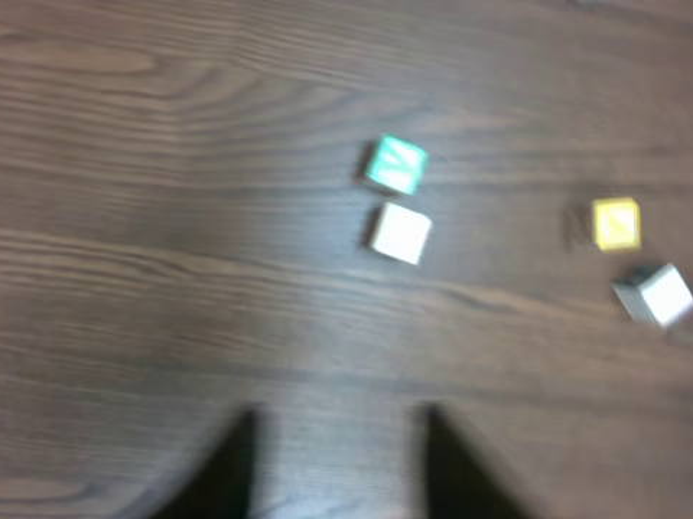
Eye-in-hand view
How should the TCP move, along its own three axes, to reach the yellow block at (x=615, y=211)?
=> 18.8 cm to the right / 3.5 cm down / 22.2 cm forward
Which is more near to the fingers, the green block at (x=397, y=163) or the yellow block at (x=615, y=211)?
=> The green block
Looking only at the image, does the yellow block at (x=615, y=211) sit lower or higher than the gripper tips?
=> Higher
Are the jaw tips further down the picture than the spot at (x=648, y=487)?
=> No
